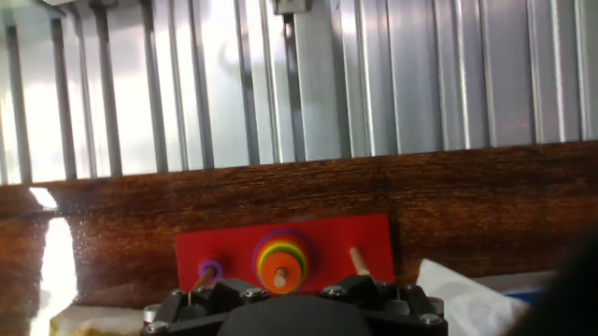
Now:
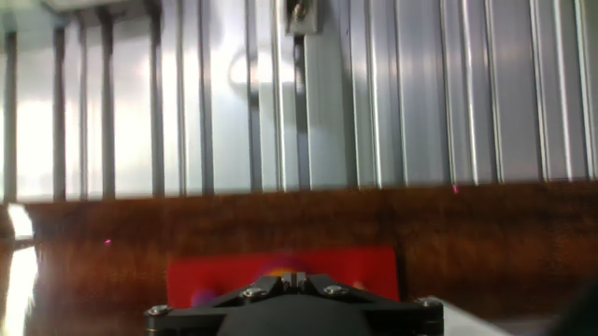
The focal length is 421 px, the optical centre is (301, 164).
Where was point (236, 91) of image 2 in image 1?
[230, 72]
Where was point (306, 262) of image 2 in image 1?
[304, 231]
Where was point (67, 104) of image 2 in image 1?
[70, 88]
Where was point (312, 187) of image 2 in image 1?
[307, 157]
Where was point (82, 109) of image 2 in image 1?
[84, 93]
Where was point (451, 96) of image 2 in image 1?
[443, 63]
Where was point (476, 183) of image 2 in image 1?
[468, 148]
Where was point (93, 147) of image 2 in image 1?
[99, 130]
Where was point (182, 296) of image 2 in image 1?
[190, 265]
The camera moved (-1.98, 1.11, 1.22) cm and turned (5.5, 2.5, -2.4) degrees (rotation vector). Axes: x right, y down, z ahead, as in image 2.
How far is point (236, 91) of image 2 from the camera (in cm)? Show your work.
In image 1: (230, 72)
Lens distortion: small
Corrected for the turn = (230, 72) rotated by (-5.5, -2.5, 2.4) degrees = (215, 110)
Parallax in x = 215 - 236 = -21 px
Pixels from centre = 215 - 301 = -86 px
Depth = (focal length · move right - pixels from centre · move ahead) / parallax = (421 · (-1.98) - (-86) · 1.22) / (-21) = (-833.58 - (-104.92)) / (-21) = -728.66 / (-21) = 34.7 cm
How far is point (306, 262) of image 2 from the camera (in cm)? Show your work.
In image 1: (304, 231)
Lens distortion: small
Corrected for the turn = (304, 231) rotated by (-5.5, -2.5, 2.4) degrees = (282, 273)
Parallax in x = 282 - 306 = -24 px
Pixels from centre = 282 - 301 = -19 px
Depth = (focal length · move right - pixels from centre · move ahead) / parallax = (421 · (-1.98) - (-19) · 1.22) / (-24) = (-833.58 - (-23.18)) / (-24) = -810.4 / (-24) = 33.8 cm
